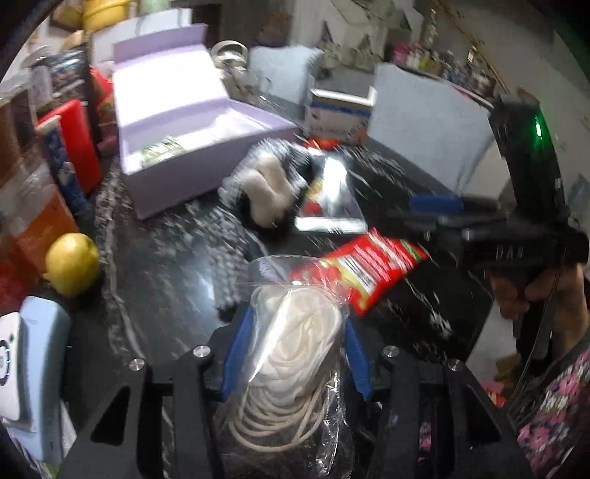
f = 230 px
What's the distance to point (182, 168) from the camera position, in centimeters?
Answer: 21.1 centimeters
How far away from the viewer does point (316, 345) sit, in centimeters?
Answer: 9.5 centimeters
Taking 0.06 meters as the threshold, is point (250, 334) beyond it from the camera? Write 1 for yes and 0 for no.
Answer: 1
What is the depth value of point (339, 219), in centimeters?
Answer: 21.6 centimeters
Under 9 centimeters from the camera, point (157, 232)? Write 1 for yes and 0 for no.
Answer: 0
